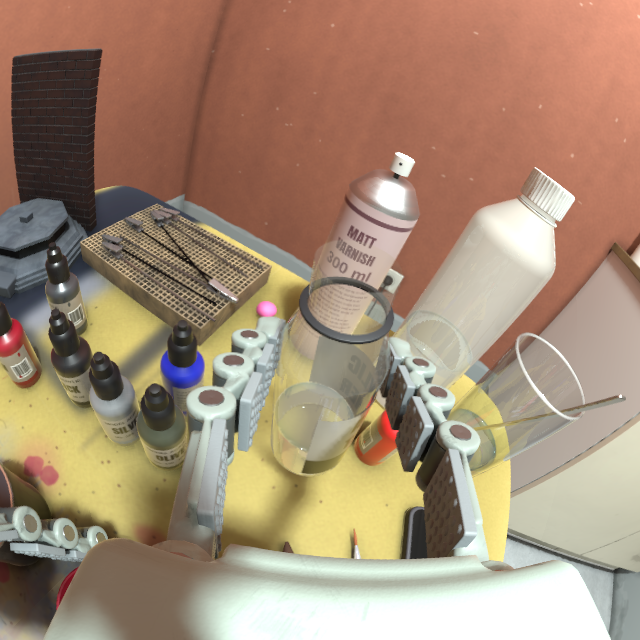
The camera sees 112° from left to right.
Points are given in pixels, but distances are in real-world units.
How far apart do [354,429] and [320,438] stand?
0.02 meters

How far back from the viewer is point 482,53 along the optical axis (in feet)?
2.00

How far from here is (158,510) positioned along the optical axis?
170 millimetres

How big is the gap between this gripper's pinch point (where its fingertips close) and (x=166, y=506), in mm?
149

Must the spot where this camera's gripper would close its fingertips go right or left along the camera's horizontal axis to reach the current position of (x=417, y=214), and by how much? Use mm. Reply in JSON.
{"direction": "right", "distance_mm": 61}

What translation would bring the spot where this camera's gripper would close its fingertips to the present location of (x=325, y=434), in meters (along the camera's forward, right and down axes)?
(0.000, -0.003, 0.034)

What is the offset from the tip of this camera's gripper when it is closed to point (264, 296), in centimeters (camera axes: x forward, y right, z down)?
(19.3, -6.4, -4.5)

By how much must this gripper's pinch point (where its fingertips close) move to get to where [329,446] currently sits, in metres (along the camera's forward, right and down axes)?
(0.012, -0.001, 0.045)

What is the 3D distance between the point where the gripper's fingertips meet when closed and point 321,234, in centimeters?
107.2

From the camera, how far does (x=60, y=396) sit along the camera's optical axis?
19.1 centimetres

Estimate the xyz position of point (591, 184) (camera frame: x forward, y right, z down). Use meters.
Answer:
(0.667, 0.797, -0.398)

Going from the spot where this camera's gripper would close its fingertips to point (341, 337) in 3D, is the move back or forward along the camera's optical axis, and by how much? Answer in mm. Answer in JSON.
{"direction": "back", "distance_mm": 34}

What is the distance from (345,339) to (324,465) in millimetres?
105

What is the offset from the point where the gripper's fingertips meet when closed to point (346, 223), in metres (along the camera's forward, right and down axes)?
(0.066, 0.012, -0.086)

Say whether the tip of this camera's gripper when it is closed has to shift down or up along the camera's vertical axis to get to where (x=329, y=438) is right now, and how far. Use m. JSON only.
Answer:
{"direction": "down", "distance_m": 0.037}

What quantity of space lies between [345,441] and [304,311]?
0.08m

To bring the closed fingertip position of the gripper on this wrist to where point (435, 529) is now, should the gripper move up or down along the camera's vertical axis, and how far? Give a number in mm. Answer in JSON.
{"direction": "down", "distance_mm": 36}

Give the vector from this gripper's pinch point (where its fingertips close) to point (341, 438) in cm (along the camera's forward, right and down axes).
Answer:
(0.8, 0.5, 3.9)

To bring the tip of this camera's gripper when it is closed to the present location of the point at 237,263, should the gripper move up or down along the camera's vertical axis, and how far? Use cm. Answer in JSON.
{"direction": "up", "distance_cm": 7.9}

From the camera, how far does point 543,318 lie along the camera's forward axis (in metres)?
0.96
